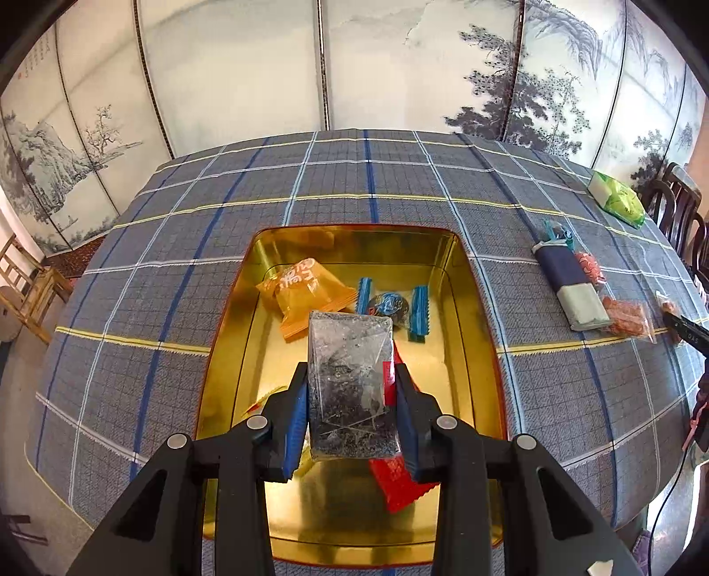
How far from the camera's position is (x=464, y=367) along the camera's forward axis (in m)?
0.196

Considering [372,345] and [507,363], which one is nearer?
[372,345]

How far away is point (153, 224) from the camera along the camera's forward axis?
33.4 centimetres

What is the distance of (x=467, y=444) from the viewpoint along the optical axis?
0.063 meters

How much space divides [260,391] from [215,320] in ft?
0.282

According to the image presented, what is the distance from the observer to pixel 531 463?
0.170 ft

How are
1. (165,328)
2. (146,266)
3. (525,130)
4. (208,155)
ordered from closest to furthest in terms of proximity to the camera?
1. (165,328)
2. (146,266)
3. (208,155)
4. (525,130)

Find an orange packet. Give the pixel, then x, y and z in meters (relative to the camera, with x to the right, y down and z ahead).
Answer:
(306, 292), at (-0.035, -0.007, 0.206)

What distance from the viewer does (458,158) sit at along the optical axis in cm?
41.5

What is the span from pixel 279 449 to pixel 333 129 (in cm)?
75.7

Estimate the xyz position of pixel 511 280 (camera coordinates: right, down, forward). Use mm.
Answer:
(165, -22, 249)

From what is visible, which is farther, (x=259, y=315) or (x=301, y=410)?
(x=259, y=315)

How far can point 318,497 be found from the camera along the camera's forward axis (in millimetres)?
146

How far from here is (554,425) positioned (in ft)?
0.525

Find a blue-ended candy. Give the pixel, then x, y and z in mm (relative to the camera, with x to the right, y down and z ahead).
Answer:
(390, 305), at (29, 3, 206)

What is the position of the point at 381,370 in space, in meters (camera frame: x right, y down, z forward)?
(0.011, 0.027, 0.103)

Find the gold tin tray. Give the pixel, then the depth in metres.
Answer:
(469,283), 0.192 metres

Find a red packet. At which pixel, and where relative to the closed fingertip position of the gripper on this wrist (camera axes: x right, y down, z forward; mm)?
(399, 483), offset (29, 76, 8)

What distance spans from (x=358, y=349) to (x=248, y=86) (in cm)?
74.8

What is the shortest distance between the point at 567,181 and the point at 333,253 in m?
0.544

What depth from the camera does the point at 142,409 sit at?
0.174 m
